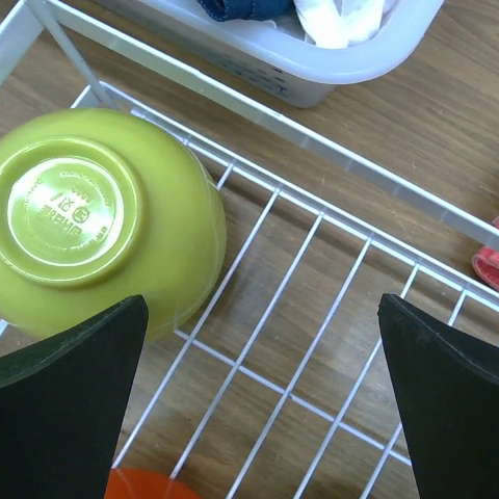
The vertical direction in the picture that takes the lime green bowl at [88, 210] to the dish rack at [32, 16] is up.
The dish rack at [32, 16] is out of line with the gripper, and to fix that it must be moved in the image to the right.
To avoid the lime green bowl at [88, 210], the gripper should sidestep right.
